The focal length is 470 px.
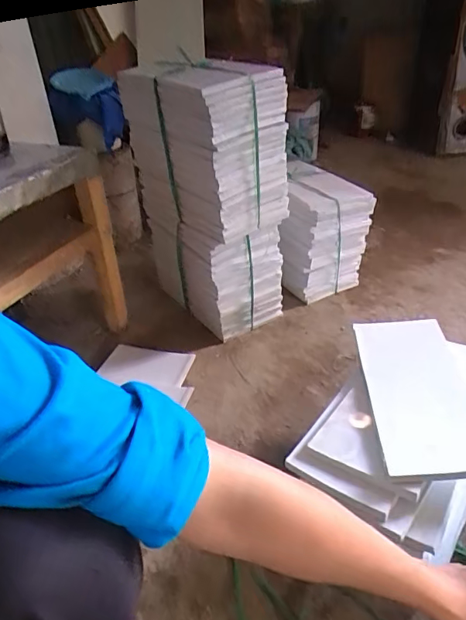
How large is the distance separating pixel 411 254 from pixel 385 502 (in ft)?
2.92

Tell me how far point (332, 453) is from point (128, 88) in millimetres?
755

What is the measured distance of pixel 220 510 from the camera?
0.897 ft

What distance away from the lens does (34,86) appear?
1064mm

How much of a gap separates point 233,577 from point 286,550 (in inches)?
12.94

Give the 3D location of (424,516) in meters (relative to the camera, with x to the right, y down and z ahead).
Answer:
(0.210, 0.227, 0.513)

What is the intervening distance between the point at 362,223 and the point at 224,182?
390 millimetres

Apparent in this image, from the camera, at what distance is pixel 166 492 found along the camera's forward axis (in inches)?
9.20

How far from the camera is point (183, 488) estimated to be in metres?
0.24

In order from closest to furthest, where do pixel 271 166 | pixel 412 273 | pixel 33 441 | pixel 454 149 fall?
pixel 33 441
pixel 271 166
pixel 412 273
pixel 454 149

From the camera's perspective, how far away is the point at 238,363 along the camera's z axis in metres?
0.91

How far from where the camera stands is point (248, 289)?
92.9cm

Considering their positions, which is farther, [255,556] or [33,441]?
[255,556]

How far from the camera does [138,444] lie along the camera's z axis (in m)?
0.24

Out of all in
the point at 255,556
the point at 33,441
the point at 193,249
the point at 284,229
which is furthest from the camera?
the point at 284,229

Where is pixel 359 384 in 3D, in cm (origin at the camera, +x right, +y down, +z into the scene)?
(17.7, 10.4, 65.6)

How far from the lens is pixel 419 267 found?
1.20 m

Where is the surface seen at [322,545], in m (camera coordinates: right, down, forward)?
(0.057, 0.151, 0.301)

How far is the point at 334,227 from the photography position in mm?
976

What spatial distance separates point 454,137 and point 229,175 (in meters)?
1.74

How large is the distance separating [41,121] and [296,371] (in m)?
0.81

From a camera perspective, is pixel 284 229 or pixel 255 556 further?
pixel 284 229

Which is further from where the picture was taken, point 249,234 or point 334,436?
point 249,234
